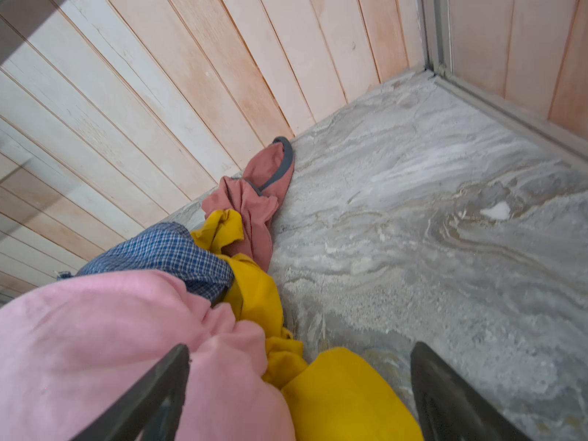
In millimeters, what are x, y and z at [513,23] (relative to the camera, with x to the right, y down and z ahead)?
(260, -217, 282)

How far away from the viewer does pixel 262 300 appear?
0.25m

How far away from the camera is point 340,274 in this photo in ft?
0.86

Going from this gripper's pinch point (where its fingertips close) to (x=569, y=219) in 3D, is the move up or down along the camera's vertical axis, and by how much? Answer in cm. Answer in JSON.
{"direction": "up", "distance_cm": 4.9}

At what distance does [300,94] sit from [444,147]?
27.6 cm

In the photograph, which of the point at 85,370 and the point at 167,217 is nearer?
the point at 85,370

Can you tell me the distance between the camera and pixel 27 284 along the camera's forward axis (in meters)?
0.69

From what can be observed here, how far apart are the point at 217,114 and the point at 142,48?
139 mm

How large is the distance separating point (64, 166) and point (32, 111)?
101 mm

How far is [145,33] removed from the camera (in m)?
0.38

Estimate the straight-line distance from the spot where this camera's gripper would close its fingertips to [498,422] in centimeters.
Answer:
6.1

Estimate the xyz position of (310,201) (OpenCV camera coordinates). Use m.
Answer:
(0.023, -0.026, 0.351)

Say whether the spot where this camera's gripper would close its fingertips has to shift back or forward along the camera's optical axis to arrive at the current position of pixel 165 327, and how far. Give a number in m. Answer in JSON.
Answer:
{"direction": "forward", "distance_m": 0.075}

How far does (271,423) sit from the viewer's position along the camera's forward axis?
0.530ft

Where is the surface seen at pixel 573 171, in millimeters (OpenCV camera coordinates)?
(239, -40, 205)

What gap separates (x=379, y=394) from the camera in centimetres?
17.5

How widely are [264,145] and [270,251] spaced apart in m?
0.26

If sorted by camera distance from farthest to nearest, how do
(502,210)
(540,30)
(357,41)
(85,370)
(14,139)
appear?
(14,139) > (357,41) > (540,30) > (502,210) > (85,370)

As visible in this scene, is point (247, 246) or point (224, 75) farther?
point (224, 75)

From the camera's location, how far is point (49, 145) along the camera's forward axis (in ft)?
1.54

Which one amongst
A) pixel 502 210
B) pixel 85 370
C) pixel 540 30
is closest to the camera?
pixel 85 370

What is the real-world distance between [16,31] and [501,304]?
670 millimetres

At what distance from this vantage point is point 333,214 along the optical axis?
1.032 feet

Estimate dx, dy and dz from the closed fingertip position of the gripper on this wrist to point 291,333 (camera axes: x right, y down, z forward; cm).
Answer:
(-0.4, 5.4, 14.6)

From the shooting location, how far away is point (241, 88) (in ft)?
1.45

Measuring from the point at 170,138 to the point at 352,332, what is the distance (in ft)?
1.52

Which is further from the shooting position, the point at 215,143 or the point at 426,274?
the point at 215,143
